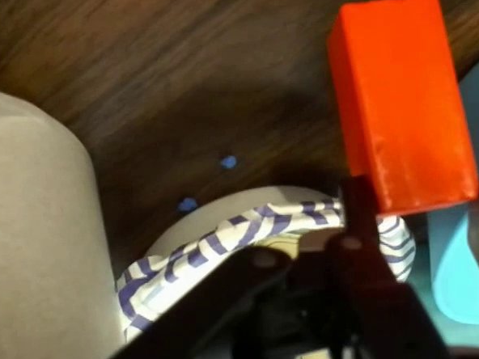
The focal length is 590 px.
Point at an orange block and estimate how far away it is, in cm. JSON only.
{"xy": [400, 106], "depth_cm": 16.3}
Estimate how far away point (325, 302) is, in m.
0.119
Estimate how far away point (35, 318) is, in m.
0.143
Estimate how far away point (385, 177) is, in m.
0.157
